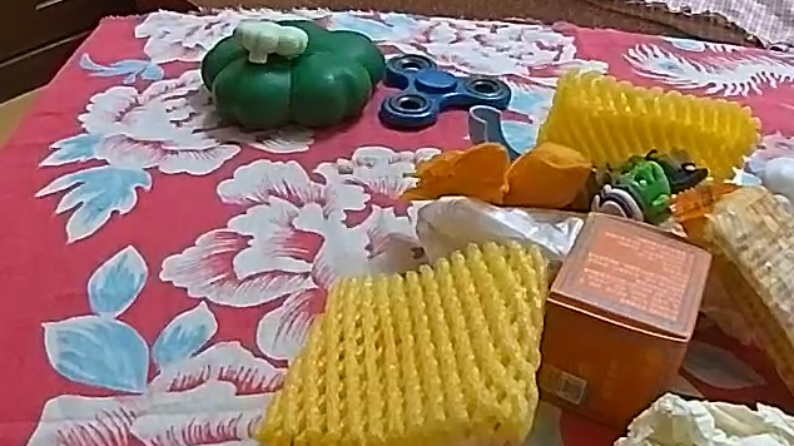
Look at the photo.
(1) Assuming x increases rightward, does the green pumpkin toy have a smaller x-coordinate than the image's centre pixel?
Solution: yes
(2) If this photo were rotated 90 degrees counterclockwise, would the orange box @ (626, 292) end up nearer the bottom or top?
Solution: top
